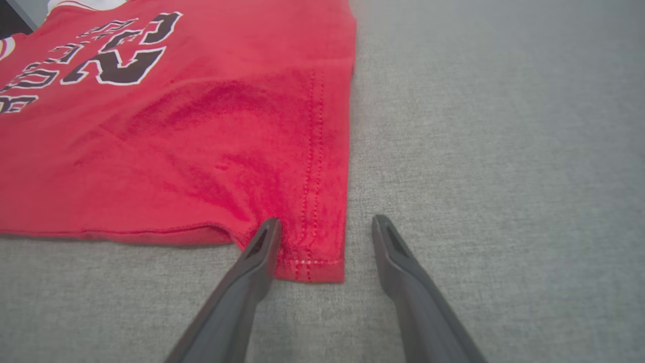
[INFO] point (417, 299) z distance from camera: 2.7 in
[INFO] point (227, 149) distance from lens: 4.9 in
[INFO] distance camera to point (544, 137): 4.4 in
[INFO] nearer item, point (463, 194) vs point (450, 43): point (463, 194)
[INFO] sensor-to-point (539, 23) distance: 6.3 in
